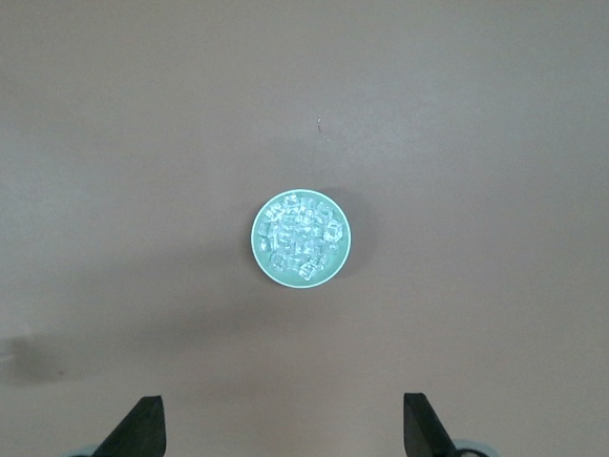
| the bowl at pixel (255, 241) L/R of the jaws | left |
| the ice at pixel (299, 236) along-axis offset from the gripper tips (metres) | 0.414 |
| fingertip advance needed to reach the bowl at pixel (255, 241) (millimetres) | 397 |
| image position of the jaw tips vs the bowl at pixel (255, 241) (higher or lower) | lower |
